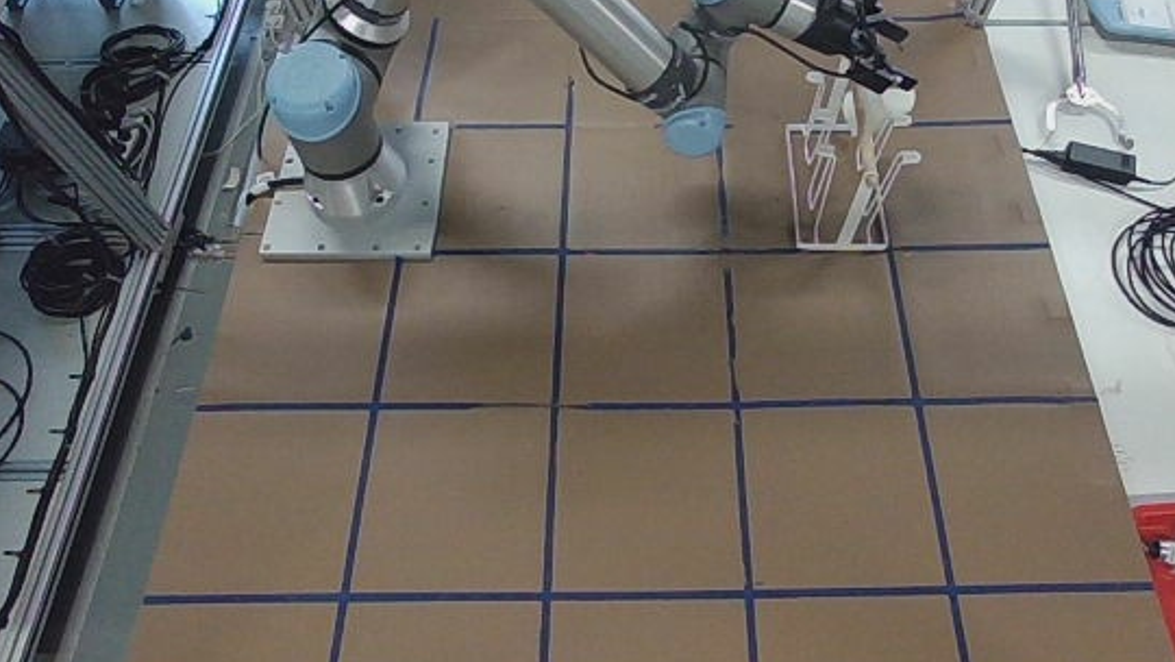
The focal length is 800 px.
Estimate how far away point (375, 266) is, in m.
1.17
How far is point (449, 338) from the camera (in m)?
1.12
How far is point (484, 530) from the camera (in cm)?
98.3
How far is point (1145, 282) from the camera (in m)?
1.23
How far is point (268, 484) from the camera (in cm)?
101.3
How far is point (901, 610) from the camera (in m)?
0.93
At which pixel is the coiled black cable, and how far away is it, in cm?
(1145, 266), 124.0 cm
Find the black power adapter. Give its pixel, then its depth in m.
(1097, 160), 1.331 m
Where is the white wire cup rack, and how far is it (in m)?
(836, 203), 1.212 m
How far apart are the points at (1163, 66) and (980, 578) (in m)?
1.05
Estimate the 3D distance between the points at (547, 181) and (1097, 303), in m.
0.86
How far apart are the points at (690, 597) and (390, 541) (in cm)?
37.0
